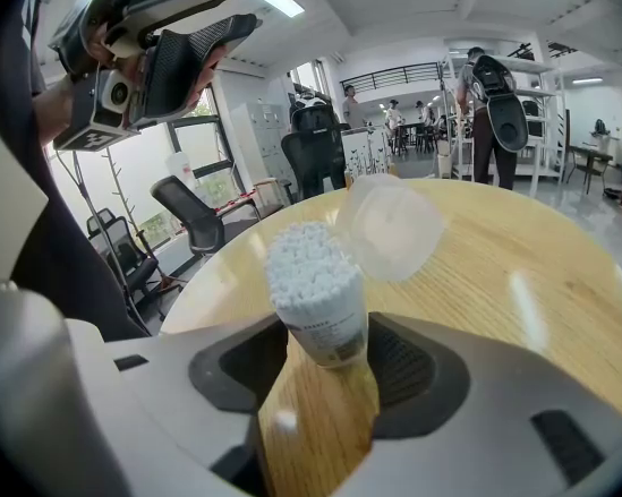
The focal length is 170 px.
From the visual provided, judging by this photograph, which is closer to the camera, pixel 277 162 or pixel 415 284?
pixel 415 284

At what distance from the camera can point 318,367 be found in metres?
0.114

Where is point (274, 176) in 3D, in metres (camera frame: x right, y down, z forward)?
(-0.640, -1.234, 2.758)

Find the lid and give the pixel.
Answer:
(393, 226)

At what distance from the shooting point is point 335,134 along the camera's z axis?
102.1 cm

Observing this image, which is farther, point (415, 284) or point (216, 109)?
point (216, 109)

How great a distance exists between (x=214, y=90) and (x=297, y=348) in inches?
148.95

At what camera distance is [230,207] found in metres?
1.072

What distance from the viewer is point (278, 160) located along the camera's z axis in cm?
276.1

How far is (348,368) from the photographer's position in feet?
0.354

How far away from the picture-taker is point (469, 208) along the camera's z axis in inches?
7.80

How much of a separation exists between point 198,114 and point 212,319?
349.8 centimetres

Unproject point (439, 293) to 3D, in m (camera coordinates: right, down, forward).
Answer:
(0.110, 0.042, 0.124)

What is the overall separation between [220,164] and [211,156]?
0.213 m

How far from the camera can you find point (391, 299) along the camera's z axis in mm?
139

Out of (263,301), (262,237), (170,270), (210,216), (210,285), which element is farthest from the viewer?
(170,270)

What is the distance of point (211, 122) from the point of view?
2315mm

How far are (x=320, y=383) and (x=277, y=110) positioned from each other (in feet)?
12.003
